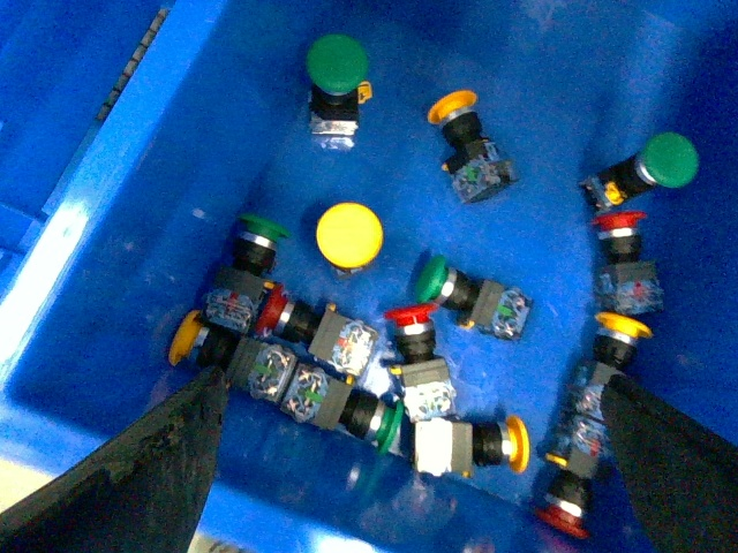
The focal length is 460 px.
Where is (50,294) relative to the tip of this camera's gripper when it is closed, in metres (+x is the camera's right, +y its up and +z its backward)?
(-0.116, 0.018, -0.051)

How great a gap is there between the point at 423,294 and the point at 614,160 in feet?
0.702

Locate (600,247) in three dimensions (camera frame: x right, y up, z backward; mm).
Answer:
(188, 30, -372)

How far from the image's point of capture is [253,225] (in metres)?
0.307

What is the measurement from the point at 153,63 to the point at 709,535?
208 millimetres

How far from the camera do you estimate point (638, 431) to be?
8.8cm

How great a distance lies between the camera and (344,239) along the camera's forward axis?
0.269 m

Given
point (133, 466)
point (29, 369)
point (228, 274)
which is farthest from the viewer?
point (228, 274)

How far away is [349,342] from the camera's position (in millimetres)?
307

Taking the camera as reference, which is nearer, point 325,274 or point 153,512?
point 153,512

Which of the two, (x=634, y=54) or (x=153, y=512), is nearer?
(x=153, y=512)

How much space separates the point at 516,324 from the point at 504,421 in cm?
7.2

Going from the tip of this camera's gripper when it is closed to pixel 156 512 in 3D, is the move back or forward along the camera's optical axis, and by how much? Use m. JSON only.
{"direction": "back", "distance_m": 0.027}

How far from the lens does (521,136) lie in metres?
0.381

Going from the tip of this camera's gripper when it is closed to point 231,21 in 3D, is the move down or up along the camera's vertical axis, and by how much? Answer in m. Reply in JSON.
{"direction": "up", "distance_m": 0.129}

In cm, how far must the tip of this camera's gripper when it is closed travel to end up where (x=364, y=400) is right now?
21.4

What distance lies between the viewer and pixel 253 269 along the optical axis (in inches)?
12.18

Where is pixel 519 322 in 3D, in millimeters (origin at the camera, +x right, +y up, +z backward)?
(106, -27, -325)

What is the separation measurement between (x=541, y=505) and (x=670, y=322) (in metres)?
0.160

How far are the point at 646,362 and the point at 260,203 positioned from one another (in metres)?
0.304

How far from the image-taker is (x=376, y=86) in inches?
14.67

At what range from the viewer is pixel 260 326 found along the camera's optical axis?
11.81 inches

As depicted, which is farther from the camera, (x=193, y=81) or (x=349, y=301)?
(x=349, y=301)

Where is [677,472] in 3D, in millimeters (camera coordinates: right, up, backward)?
(53, -33, -79)

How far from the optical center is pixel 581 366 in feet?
1.126

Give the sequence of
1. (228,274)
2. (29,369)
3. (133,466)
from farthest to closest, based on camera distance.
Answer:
(228,274)
(29,369)
(133,466)
